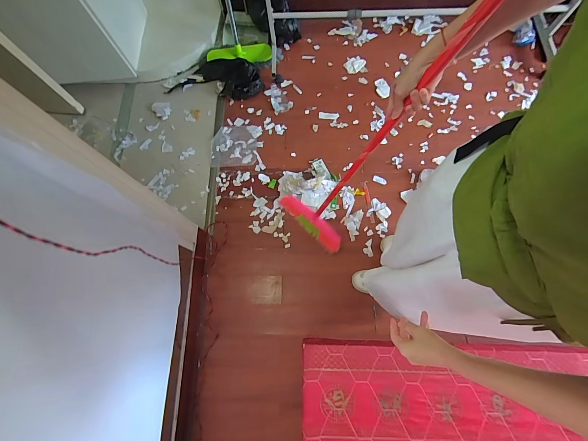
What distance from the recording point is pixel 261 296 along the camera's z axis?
1.264 m

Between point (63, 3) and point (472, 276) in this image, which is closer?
point (472, 276)

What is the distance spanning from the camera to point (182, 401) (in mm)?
1130

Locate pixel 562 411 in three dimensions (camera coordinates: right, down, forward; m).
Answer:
(0.317, 0.226, 0.337)

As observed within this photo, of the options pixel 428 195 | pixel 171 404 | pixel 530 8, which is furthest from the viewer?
pixel 171 404

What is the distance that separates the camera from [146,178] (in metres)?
1.401

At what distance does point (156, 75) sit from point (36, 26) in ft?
1.548

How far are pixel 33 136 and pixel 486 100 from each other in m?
1.819

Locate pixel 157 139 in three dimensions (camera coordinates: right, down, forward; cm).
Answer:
(-69.8, -41.4, 145.2)

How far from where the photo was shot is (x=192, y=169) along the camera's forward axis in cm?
141.5

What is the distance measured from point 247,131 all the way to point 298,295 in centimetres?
85.4

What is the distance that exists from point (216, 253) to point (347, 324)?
2.163 feet

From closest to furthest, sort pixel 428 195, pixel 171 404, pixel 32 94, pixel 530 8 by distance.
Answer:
pixel 530 8, pixel 428 195, pixel 171 404, pixel 32 94

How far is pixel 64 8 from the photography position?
3.794ft

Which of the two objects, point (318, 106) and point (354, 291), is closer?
point (354, 291)

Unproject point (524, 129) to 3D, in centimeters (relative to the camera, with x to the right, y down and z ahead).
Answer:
(22.6, -8.9, 27.9)

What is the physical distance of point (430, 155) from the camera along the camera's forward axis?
141.0 centimetres

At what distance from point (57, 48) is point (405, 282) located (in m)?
1.741

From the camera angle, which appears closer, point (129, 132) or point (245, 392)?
point (245, 392)

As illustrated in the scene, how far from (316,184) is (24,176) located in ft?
3.370

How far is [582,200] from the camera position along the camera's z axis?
20.7cm

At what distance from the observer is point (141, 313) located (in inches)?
40.55

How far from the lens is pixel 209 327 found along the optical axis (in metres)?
1.215
